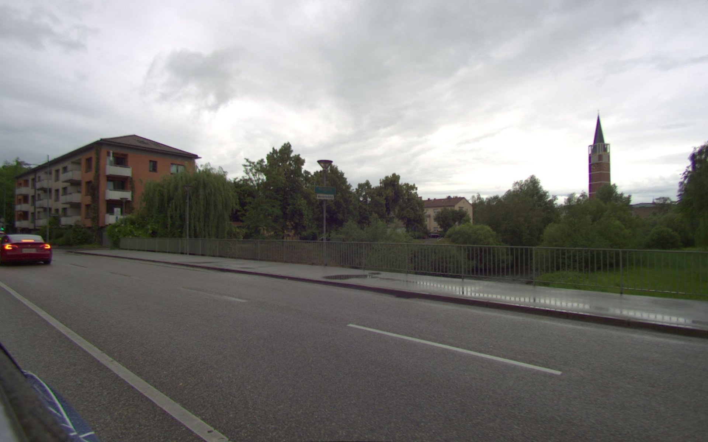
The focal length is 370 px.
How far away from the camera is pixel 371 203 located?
216 ft

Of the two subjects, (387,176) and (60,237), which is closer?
(60,237)

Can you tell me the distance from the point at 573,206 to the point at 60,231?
6723cm

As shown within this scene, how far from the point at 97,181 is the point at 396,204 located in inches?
1950

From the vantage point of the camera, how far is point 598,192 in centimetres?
6735

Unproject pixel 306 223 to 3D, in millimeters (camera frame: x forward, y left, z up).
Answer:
(47663, 5454, -435)

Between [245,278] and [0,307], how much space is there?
5.99m

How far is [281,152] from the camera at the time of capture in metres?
49.6

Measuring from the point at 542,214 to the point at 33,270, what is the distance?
73.3 metres

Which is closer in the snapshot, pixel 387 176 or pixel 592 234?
pixel 592 234

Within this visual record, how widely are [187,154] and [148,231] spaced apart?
20.3 metres

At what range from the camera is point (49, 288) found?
9786mm

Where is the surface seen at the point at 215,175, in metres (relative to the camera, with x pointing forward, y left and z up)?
(38.02, 13.72, 4.44)

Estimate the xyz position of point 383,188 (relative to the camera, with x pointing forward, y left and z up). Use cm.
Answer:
(7608, -718, 633)

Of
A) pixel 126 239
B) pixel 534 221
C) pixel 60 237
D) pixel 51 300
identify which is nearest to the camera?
pixel 51 300

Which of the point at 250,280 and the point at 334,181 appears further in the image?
the point at 334,181

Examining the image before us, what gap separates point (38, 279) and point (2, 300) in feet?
15.1

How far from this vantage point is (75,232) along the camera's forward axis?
41.3 m

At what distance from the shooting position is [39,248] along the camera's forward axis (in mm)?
16164

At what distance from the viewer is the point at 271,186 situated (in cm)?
4273

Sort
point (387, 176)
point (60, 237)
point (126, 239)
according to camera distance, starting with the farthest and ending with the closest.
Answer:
point (387, 176) → point (60, 237) → point (126, 239)

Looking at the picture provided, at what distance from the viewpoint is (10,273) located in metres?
13.9

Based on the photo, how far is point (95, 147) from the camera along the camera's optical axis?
138 feet
